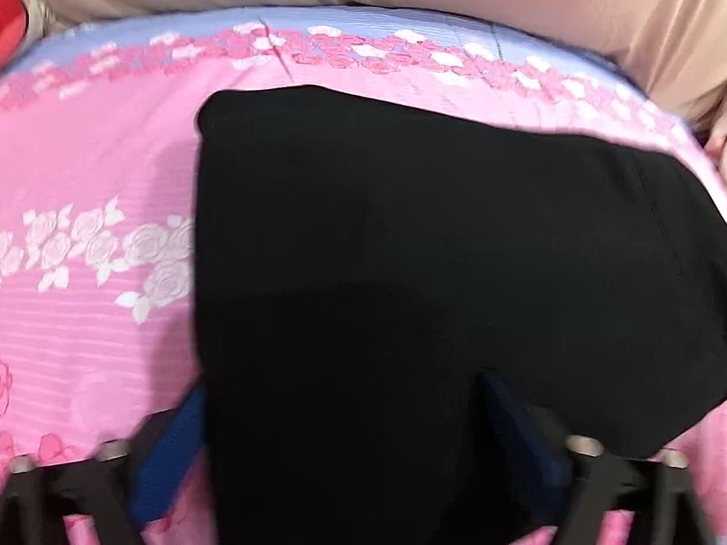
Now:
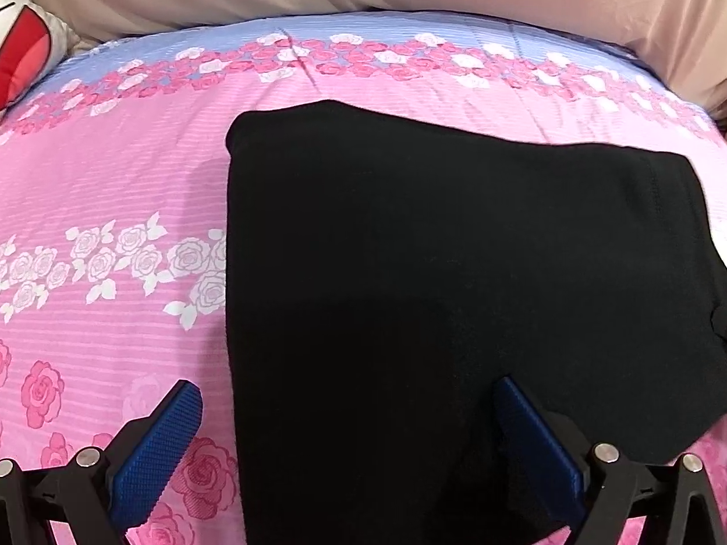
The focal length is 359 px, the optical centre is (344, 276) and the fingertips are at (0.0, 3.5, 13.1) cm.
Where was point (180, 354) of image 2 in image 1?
[131, 350]
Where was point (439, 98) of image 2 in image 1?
[416, 93]
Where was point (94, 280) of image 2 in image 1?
[47, 267]
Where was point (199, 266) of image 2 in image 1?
[156, 254]
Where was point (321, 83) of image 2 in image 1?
[295, 72]
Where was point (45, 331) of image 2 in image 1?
out of view
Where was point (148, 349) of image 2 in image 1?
[98, 342]
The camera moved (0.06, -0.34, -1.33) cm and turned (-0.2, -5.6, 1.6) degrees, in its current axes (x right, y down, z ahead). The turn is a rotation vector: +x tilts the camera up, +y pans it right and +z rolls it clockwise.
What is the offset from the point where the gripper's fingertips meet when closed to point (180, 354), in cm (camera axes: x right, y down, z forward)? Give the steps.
In image 1: (131, 350)
Lens distortion: too large to triangulate
Depth by eye ≈ 15.3 cm
Right of the camera ≈ -7.7 cm
Down from the camera ≈ 3.7 cm
From the fingertips = (right, down, depth) - fingertips = (-7.7, 3.7, 15.3) - (0.0, 3.5, 13.1) = (-7.7, 0.2, 2.2) cm
Would the fingertips close on that exact spot? no
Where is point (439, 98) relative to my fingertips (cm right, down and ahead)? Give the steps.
In image 1: (416, 93)
Lens distortion: significant, but it mostly cancels in the depth
With the camera's turn undone = (416, 93) rotated by (0.2, 5.6, -1.6) degrees = (448, 84)
Shift in y = 84 - 98 = -14 px
Pixels from centre = 84 - 276 = -192 px
Depth = (focal length × move down - pixels from centre × move ahead) / shift = (359 × (-0.34) - (-192) × (-1.33)) / (-14) = (-122.06 - 255.36) / (-14) = -377.42 / (-14) = 27.0 cm
Right of the camera ≈ 8.0 cm
Down from the camera ≈ -15.1 cm
From the fingertips = (right, down, depth) - fingertips = (8.0, -15.1, 27.0) - (0.0, 3.5, 13.1) = (8.0, -18.6, 13.9) cm
Would the fingertips close on that exact spot? no
